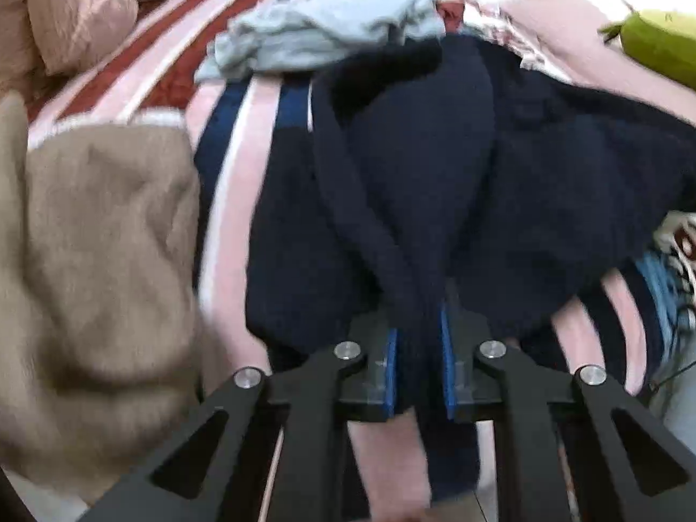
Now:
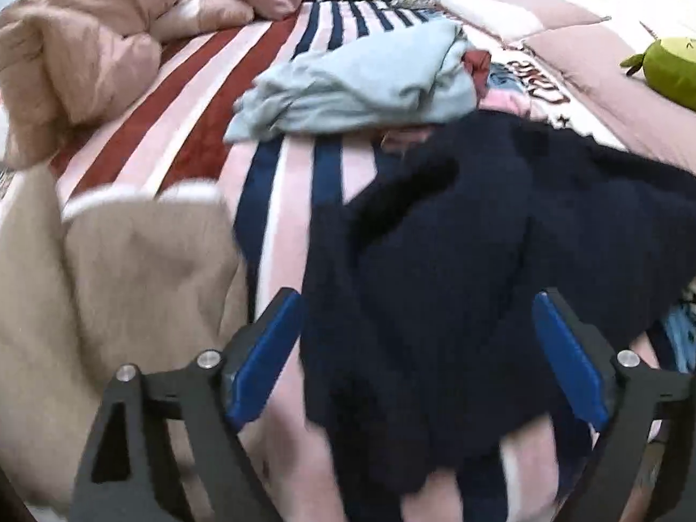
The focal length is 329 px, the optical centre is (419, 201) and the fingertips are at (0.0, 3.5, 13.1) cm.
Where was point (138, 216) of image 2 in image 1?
[99, 136]
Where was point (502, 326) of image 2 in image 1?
[469, 256]
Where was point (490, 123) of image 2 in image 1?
[457, 45]
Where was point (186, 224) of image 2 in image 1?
[144, 143]
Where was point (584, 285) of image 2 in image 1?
[557, 214]
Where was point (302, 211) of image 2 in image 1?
[264, 138]
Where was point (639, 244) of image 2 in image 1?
[614, 181]
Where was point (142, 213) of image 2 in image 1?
[103, 133]
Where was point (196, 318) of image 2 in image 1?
[143, 230]
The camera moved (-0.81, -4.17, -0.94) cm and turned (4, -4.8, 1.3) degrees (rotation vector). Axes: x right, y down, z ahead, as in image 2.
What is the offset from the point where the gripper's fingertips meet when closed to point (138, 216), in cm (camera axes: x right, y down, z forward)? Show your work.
Same point in image 1: (99, 136)
Lens distortion: too large to triangulate
Estimated depth ≈ 17.2 cm
Right of the camera ≈ -20.2 cm
Down from the camera ≈ 1.1 cm
Offset = (right, down, depth) - fingertips = (-20.2, 1.1, 17.2) - (0.0, 3.5, 13.1) = (-20.2, -2.4, 4.1) cm
Is that point where the fingertips would close? no
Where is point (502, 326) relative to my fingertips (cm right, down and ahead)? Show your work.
Same point in image 1: (469, 256)
Lens distortion: too large to triangulate
Estimated depth ≈ 20.3 cm
Right of the camera ≈ 5.6 cm
Down from the camera ≈ 8.3 cm
Offset = (right, down, depth) - fingertips = (5.6, 8.3, 20.3) - (0.0, 3.5, 13.1) = (5.6, 4.8, 7.2) cm
Is that point where the fingertips would close? no
